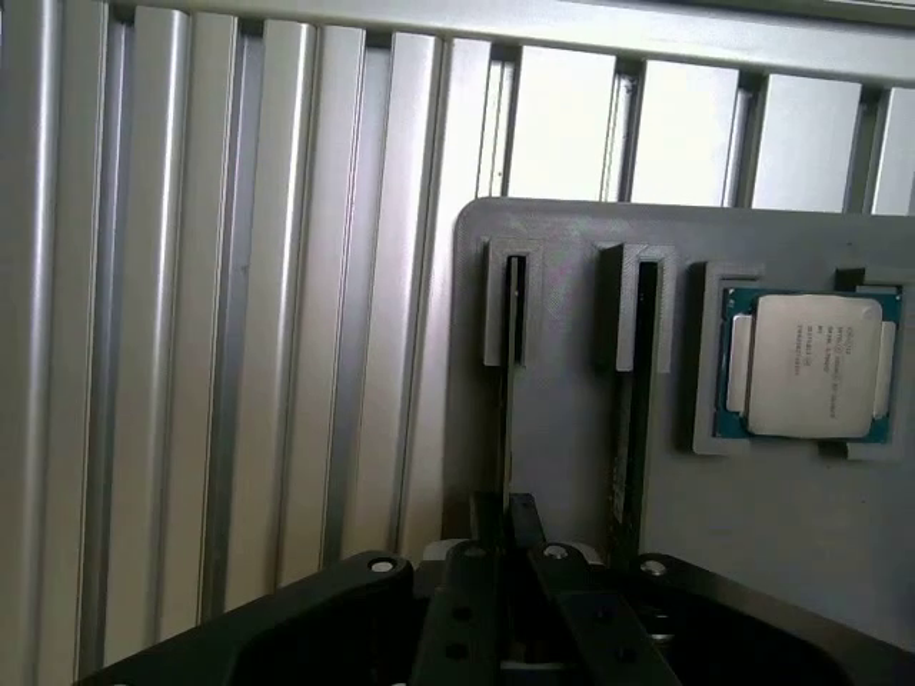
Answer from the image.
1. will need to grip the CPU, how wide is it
5.2 cm.
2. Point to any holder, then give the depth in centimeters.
(564, 428), 17.7 cm
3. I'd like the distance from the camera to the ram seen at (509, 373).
15.1 cm.
